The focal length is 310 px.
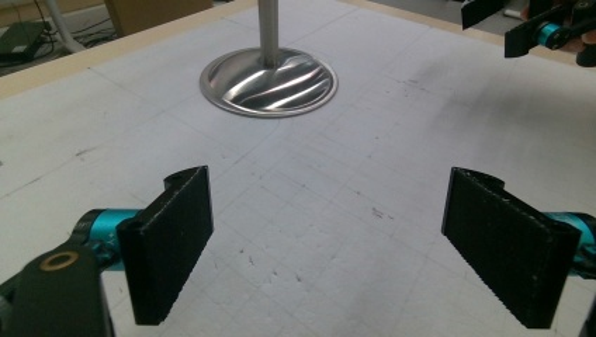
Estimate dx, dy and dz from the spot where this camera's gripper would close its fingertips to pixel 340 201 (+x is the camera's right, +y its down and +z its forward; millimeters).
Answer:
(21, 16, 107)

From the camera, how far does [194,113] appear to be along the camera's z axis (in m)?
0.286

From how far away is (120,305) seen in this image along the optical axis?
6.38 inches

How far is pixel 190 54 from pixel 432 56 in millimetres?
307

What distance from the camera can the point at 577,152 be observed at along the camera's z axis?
27.5 centimetres

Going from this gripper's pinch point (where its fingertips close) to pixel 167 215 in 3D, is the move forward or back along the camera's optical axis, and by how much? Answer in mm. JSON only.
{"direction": "back", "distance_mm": 39}

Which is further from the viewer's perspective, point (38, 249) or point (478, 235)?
point (38, 249)

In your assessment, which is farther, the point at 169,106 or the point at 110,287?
the point at 169,106

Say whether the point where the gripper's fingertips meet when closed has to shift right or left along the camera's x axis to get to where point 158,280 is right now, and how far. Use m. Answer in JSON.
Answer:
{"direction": "left", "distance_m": 0.042}

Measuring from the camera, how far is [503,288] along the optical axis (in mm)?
76

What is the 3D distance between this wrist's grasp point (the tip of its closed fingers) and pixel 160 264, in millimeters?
61

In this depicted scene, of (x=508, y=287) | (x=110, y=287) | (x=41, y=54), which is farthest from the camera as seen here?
(x=41, y=54)

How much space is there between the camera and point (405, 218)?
8.39 inches

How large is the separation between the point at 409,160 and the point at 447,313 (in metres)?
0.123

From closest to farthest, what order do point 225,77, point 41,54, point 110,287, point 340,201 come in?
point 110,287 → point 340,201 → point 225,77 → point 41,54

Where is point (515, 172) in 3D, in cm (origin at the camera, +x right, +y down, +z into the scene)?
(18.1, 0.3, 25.2)

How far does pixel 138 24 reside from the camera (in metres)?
1.551

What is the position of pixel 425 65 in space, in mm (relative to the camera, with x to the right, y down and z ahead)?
(159, -129, 379)

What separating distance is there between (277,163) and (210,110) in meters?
0.096

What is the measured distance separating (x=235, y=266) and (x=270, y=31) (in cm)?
22.1

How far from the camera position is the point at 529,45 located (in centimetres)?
23.3

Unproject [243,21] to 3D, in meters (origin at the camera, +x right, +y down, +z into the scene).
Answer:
(-0.080, -0.216, 0.447)

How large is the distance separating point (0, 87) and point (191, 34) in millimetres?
210

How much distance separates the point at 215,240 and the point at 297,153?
98 mm

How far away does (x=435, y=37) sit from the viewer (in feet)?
1.455

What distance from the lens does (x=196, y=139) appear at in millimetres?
260
